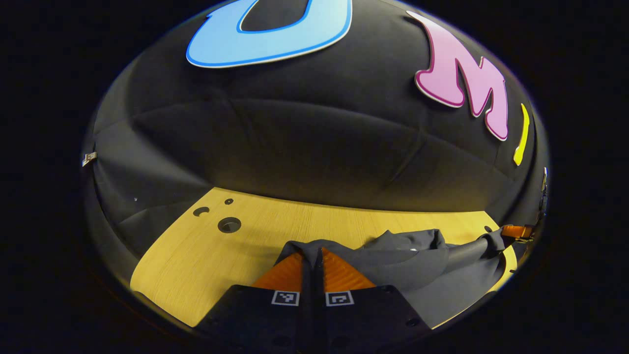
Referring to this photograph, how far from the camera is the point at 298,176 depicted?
0.325 meters

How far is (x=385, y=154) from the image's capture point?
0.256 metres

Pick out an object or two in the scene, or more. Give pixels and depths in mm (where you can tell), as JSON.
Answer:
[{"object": "counter", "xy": [206, 255], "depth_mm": 212}, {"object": "dark garment", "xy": [417, 268]}]

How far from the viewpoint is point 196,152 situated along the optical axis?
291 millimetres

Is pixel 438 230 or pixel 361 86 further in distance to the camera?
pixel 438 230

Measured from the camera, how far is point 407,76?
15.2cm

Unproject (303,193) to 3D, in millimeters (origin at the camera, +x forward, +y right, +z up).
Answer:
(366, -23, -36)

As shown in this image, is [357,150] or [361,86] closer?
[361,86]

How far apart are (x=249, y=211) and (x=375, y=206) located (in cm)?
31.1

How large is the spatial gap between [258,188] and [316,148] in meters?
0.195

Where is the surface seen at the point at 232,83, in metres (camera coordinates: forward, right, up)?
(0.179, -0.129, 0.174)

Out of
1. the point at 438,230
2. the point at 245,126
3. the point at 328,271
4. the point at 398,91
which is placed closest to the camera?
the point at 328,271

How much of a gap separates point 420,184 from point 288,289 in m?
0.346

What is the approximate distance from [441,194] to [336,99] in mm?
366

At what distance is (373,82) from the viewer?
17.2cm

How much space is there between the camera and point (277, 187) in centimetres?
36.1

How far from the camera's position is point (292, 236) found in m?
0.298

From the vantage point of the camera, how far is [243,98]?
201mm
